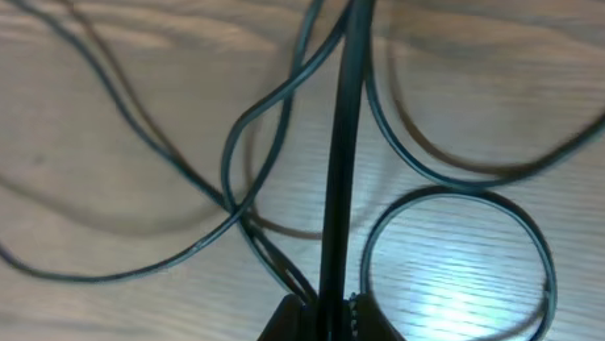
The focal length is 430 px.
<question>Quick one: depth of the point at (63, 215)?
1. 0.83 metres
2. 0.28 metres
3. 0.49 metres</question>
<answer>2. 0.28 metres</answer>
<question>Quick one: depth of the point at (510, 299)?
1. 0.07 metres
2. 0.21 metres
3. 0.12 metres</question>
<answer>2. 0.21 metres</answer>
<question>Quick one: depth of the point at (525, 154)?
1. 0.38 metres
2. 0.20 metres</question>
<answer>2. 0.20 metres</answer>
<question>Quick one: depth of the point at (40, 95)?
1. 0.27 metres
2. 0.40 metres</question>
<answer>1. 0.27 metres</answer>
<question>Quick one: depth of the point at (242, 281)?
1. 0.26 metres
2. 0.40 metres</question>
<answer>1. 0.26 metres</answer>
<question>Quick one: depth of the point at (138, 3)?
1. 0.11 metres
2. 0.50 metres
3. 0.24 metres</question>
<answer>3. 0.24 metres</answer>
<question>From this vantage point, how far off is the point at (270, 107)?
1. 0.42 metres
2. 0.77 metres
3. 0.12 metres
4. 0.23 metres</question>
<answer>4. 0.23 metres</answer>
